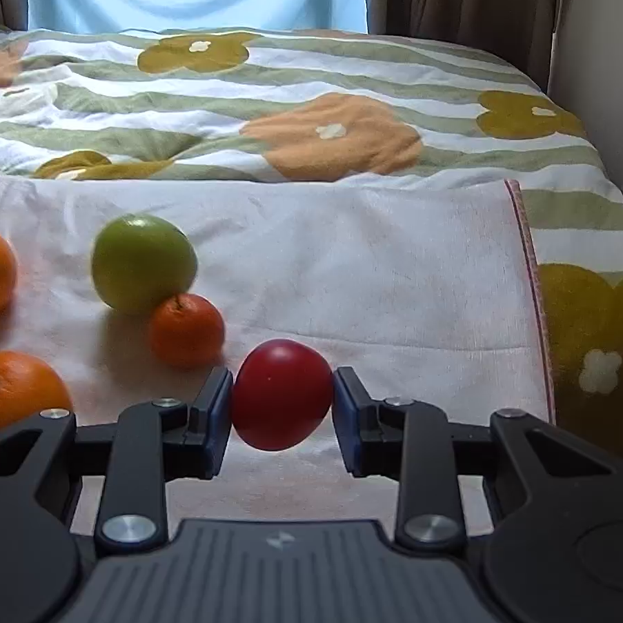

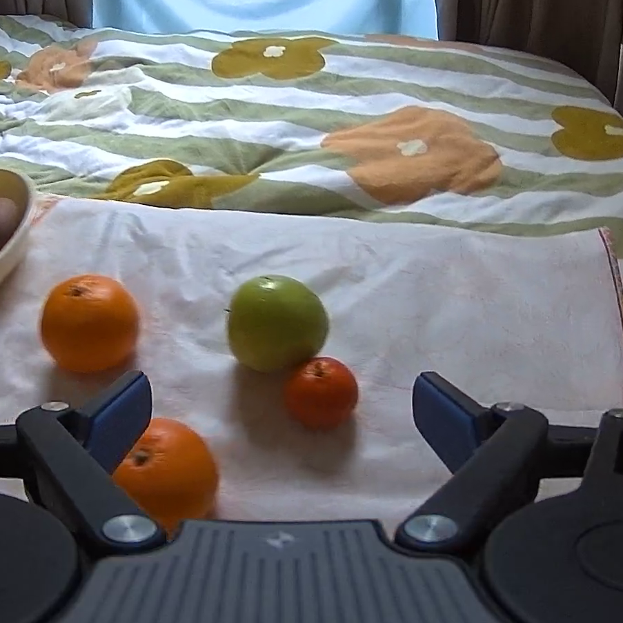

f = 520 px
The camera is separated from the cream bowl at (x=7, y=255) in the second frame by 0.33m.
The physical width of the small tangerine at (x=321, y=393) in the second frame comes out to 0.04m.
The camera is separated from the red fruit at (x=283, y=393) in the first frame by 0.13m.
